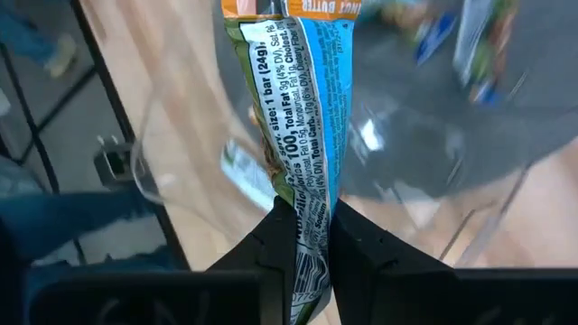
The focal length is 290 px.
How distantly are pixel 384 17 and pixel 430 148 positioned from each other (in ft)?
0.386

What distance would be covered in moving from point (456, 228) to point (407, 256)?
226 mm

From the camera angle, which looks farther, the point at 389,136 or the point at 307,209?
the point at 389,136

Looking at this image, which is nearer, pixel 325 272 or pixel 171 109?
pixel 325 272

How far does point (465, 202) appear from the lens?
24.8cm

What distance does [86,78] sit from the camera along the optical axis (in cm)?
177.3

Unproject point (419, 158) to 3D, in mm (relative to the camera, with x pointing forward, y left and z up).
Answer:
(259, -116, 2)

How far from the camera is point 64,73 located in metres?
1.858

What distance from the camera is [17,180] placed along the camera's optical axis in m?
1.862

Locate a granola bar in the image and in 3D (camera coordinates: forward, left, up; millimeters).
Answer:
[291, 117], at (81, -1, 12)

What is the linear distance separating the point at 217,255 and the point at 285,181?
1.011ft

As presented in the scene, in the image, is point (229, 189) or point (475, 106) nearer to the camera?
point (475, 106)

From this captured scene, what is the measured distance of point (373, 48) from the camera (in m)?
0.269

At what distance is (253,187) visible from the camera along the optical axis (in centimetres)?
30.0

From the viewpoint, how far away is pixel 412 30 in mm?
239

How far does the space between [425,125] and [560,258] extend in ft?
0.468

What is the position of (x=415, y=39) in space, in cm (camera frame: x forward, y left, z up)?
(24.2, -10.6, 10.1)

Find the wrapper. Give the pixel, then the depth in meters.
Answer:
(302, 236), 0.085 meters

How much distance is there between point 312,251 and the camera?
85 mm
